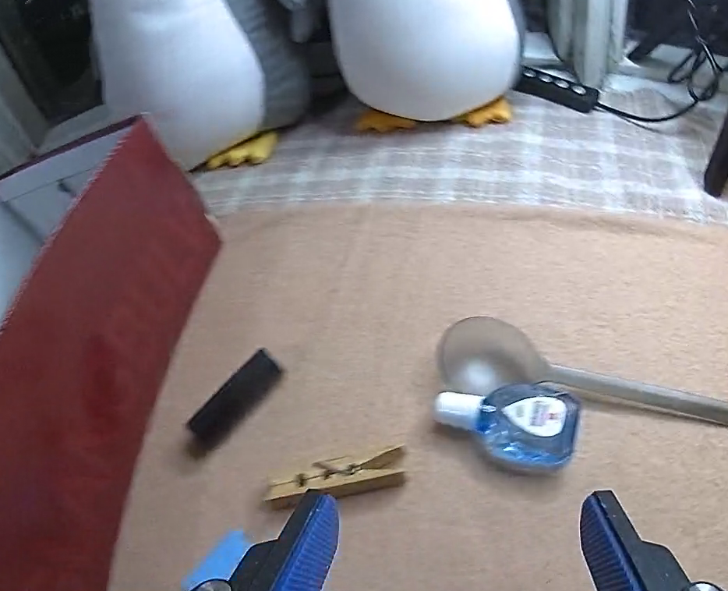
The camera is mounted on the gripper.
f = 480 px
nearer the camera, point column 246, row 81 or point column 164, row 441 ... point column 164, row 441
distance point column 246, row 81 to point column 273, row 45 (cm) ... 3.2
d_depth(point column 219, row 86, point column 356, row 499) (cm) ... 12.3
